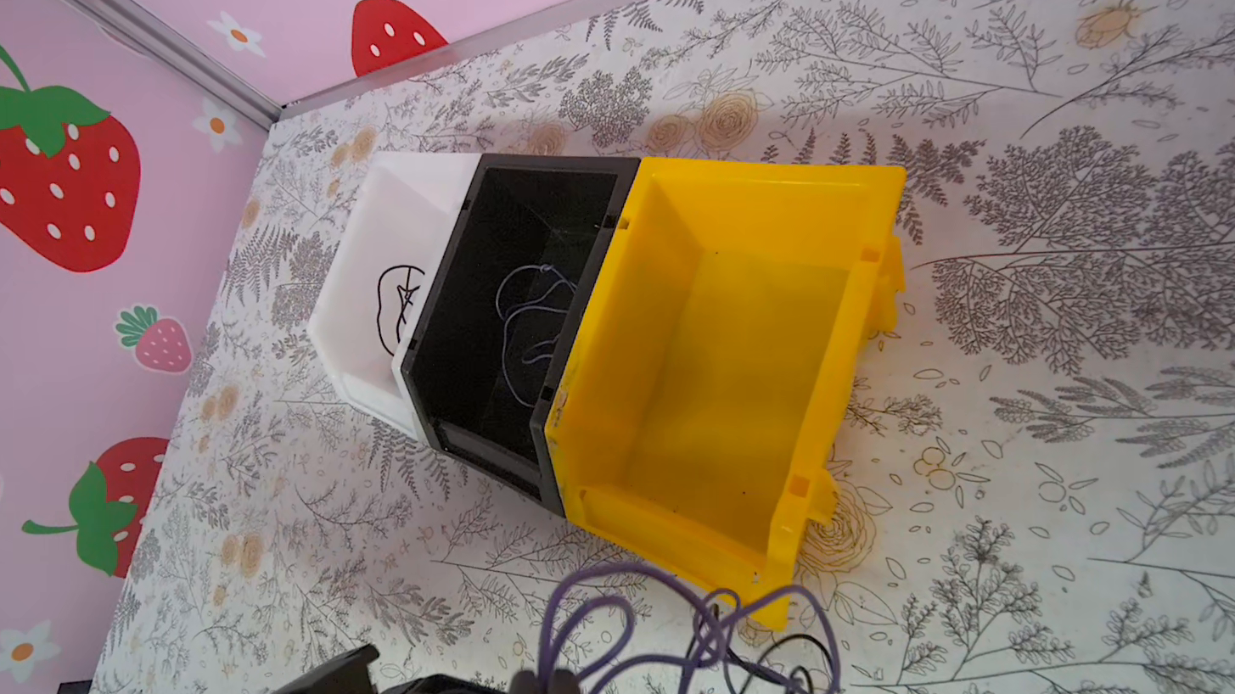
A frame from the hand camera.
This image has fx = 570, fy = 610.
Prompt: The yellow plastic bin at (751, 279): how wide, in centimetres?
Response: ~12.3 cm

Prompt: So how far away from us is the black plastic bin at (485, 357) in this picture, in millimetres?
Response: ~397 mm

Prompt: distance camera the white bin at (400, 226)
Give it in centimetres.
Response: ~45.8 cm

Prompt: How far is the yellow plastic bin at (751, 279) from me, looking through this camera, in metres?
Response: ~0.323 m

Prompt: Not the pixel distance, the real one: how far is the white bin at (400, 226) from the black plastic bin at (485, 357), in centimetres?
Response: ~13.9 cm

